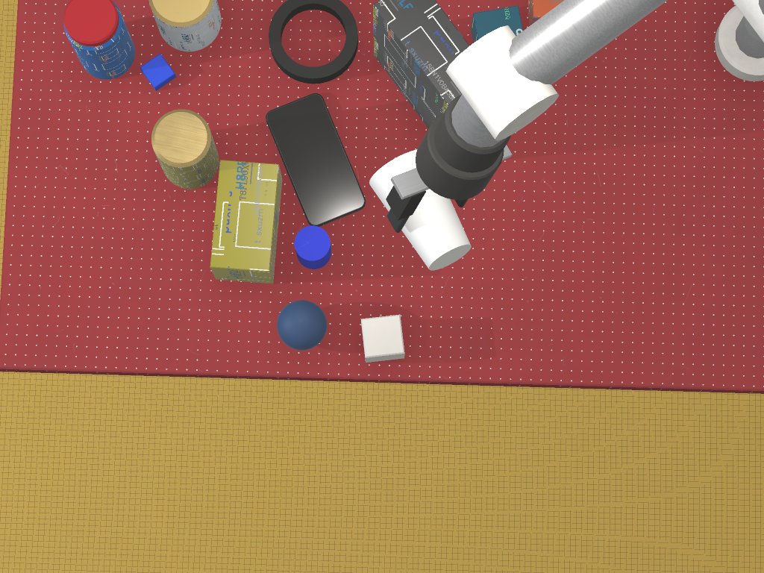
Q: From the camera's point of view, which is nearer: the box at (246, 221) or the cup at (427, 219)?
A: the cup
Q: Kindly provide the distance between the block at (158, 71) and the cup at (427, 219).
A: 2 ft
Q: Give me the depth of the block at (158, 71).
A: 8 ft
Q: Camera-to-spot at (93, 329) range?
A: 8 ft
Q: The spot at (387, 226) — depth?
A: 8 ft
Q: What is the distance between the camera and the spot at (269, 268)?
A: 8 ft
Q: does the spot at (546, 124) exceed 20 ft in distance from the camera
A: nope
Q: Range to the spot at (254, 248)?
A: 8 ft
